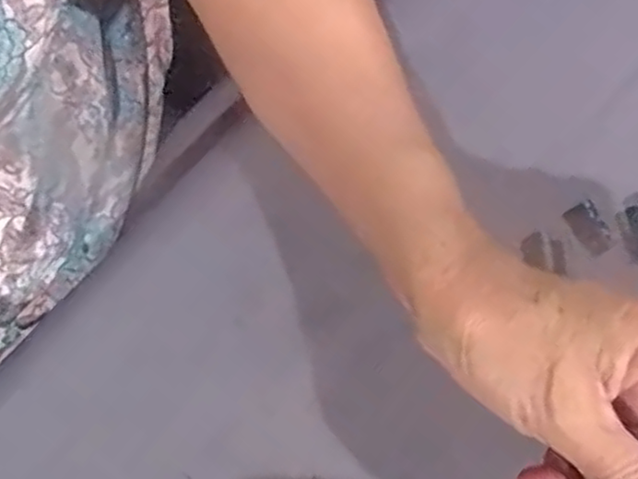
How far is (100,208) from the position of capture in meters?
0.383

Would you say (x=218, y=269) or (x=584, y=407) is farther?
(x=218, y=269)

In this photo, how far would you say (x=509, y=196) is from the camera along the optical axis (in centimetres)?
32.7

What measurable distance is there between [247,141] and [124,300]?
0.089 metres

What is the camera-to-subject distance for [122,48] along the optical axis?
1.246 feet

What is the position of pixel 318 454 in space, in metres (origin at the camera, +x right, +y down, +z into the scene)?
(0.000, 0.090, 0.299)

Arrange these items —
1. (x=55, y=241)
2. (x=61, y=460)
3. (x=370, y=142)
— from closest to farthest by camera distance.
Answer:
1. (x=370, y=142)
2. (x=61, y=460)
3. (x=55, y=241)

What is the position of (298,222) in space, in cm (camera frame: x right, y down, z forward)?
(-0.9, -0.8, 31.7)

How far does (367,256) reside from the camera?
0.312m

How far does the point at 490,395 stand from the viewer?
0.239m

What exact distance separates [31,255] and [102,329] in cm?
6.2

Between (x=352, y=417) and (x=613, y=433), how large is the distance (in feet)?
0.364

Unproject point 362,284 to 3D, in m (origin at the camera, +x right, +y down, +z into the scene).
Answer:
(0.020, 0.020, 0.311)

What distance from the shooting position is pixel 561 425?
0.227m

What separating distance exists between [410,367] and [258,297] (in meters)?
0.074

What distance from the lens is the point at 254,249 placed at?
31.5cm

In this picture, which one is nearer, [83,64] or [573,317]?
[573,317]

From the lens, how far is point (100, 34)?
0.365 metres

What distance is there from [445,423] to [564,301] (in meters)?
0.095

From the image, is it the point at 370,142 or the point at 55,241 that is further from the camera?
the point at 55,241

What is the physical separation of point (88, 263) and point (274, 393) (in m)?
0.144

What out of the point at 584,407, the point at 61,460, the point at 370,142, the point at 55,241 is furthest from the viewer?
the point at 55,241

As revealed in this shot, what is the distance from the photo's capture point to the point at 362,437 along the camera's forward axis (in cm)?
30.1
